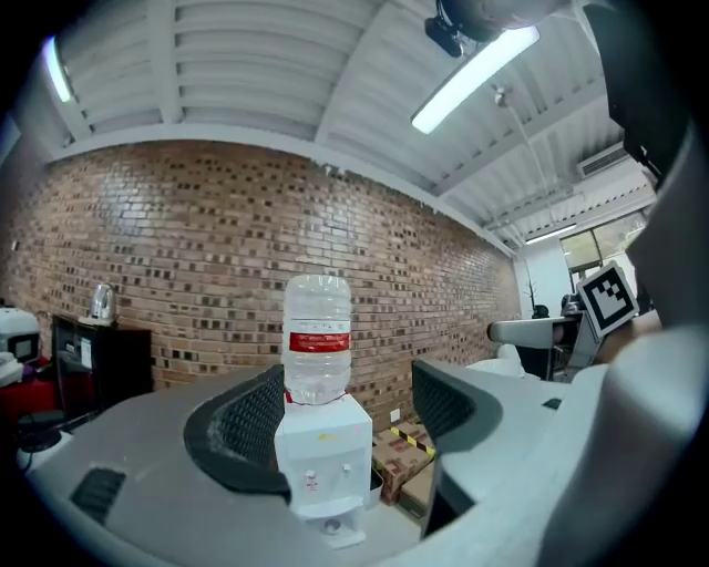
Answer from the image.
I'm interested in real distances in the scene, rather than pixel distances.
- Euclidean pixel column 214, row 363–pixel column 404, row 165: 2561 mm
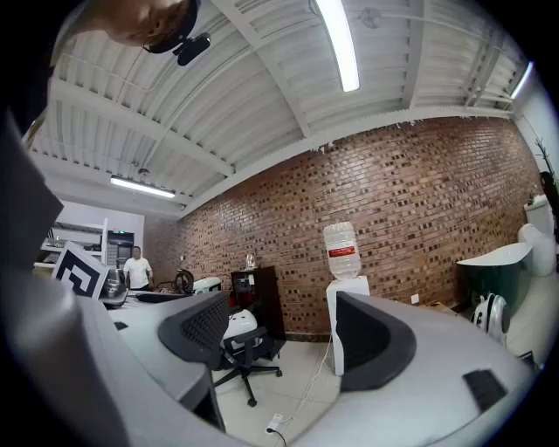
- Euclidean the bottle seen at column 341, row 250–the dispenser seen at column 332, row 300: 367 mm
